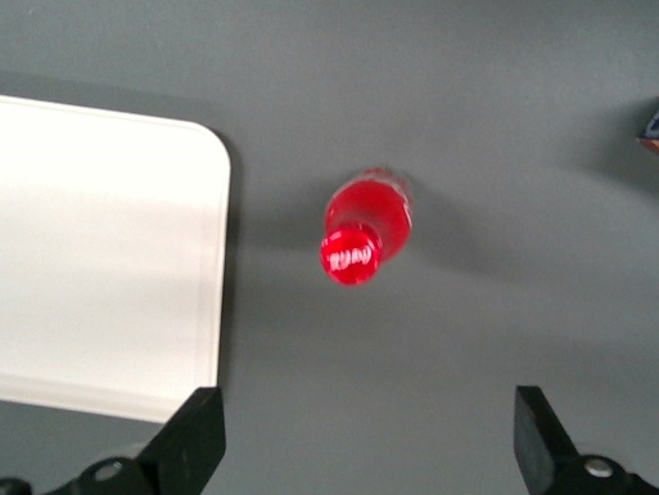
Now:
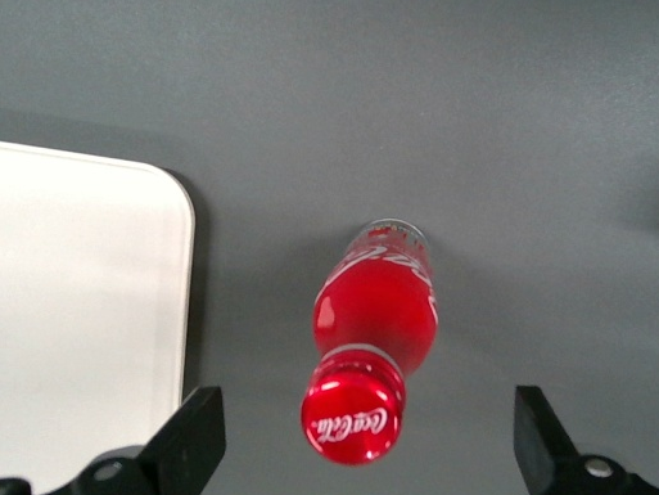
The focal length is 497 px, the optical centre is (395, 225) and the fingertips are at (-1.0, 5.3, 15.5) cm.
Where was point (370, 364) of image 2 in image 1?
[361, 226]
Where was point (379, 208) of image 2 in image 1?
[373, 156]
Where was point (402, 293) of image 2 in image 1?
[384, 199]
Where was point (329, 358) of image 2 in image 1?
[336, 224]
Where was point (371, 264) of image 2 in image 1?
[365, 182]
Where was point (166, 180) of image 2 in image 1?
[209, 137]
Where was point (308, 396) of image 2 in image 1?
[324, 243]
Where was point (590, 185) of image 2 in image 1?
[536, 136]
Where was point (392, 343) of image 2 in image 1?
[377, 227]
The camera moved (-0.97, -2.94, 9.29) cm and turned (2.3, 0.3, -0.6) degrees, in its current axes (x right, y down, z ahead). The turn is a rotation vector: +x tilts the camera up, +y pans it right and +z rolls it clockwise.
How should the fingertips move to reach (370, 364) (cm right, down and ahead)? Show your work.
Same point in image 1: (361, 226)
Lens distortion: small
Corrected for the turn = (361, 226) rotated by (-2.3, -0.3, 0.6) degrees = (358, 246)
Parallax in y = 246 − 364 = -118 px
Pixels from centre = 246 − 225 = 21 px
Depth = (focal length × move down − pixels from centre × move ahead) ÷ parallax = (497 × (-2.94) − 21 × 9.29) ÷ (-118) = (-1461.18 − 195.09) ÷ (-118) = -1656.27 ÷ (-118) = 14.0 cm
Right of the camera = (x − centre x) × depth ÷ focal length = (370 − 395) × 14.0 ÷ 497 = -0.7 cm
Down from the camera = (y − centre y) × depth ÷ focal length = (364 − 225) × 14.0 ÷ 497 = 3.9 cm
From the fingertips = (right, down, depth) − fingertips = (-0.7, 3.9, 14.0) − (-1.0, 5.3, 15.5) = (0.3, -1.4, -1.5) cm
Between the fingers? maybe
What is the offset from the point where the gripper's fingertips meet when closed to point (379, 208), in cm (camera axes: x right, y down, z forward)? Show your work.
Same point in image 1: (373, 156)
Lens distortion: small
Corrected for the turn = (373, 156) rotated by (-2.3, -0.3, 0.6) degrees = (371, 176)
Parallax in y = 176 − 208 = -32 px
Pixels from centre = 176 − 225 = -49 px
Depth = (focal length × move down − pixels from centre × move ahead) ÷ parallax = (497 × (-2.94) − (-49) × 9.29) ÷ (-32) = (-1461.18 − (-455.21)) ÷ (-32) = -1005.97 ÷ (-32) = 31.4 cm
Right of the camera = (x − centre x) × depth ÷ focal length = (379 − 395) × 31.4 ÷ 497 = -1.0 cm
Down from the camera = (y − centre y) × depth ÷ focal length = (208 − 225) × 31.4 ÷ 497 = -1.1 cm
From the fingertips = (right, down, depth) − fingertips = (-1.0, -1.1, 31.4) − (-1.0, 5.3, 15.5) = (0.0, -6.4, 15.9) cm
Between the fingers? no
